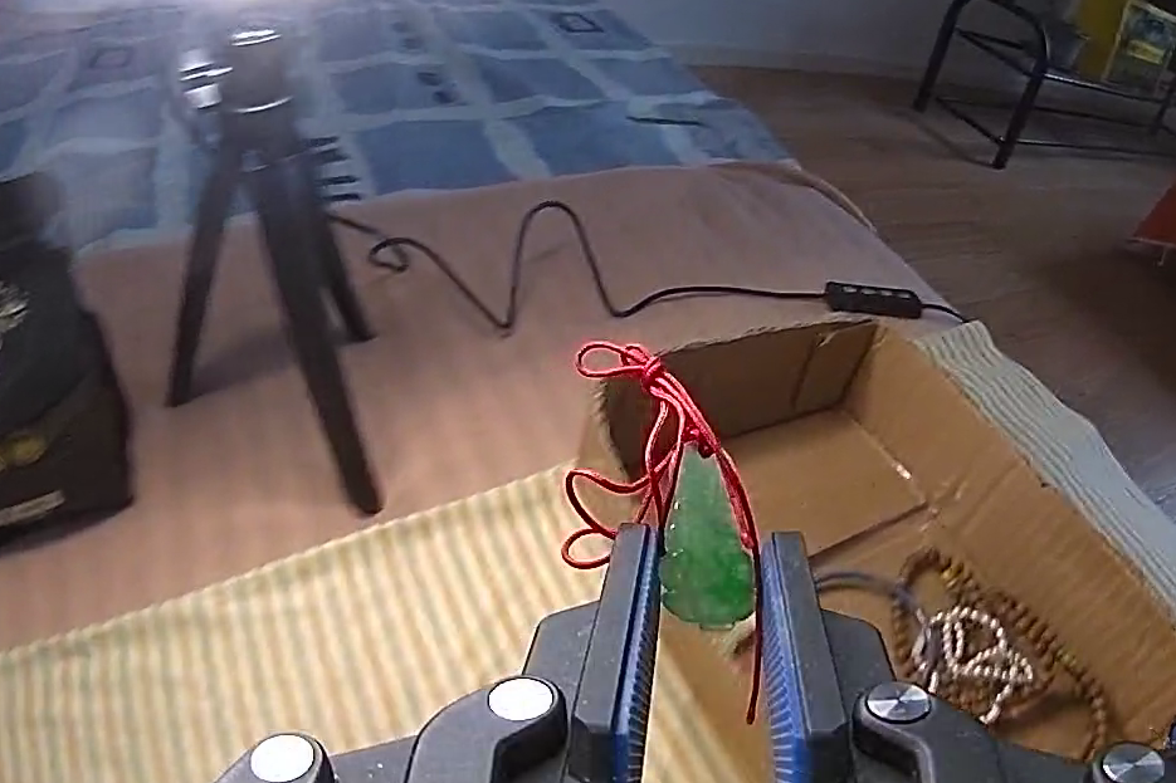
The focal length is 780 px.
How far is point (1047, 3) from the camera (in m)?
1.818
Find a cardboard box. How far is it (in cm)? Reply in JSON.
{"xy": [858, 444], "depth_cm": 40.0}
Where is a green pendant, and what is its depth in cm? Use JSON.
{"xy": [703, 574], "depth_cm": 11.8}
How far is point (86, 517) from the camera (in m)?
0.263
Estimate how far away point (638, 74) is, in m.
0.824
